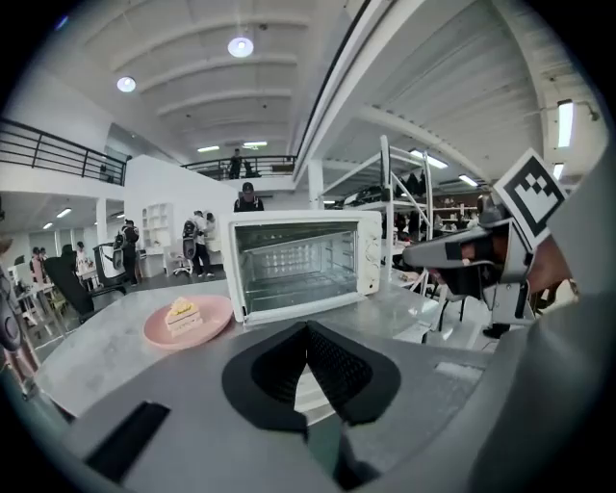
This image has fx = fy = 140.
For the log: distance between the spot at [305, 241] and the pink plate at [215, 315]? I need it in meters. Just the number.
0.32
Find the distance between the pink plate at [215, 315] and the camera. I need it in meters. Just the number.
0.34
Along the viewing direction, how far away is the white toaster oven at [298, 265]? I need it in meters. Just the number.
0.59
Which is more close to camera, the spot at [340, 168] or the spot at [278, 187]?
spot at [340, 168]
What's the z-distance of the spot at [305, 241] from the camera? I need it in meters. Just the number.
0.37
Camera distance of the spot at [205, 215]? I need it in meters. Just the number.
3.20
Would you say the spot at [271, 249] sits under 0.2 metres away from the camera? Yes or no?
no
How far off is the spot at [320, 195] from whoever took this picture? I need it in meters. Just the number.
2.80
